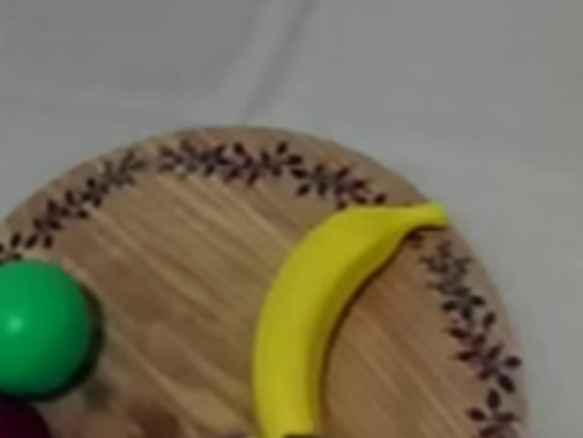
Input: What's the camera depth reading for pixel (x=526, y=148)?
Output: 43.5 centimeters, roughly.
Input: In this image, which is closer: pixel (x=482, y=321) or pixel (x=480, y=139)?
Output: Going with pixel (x=482, y=321).
Input: What depth does the camera see pixel (x=61, y=330) at?
Output: Somewhere near 38.7 centimeters.
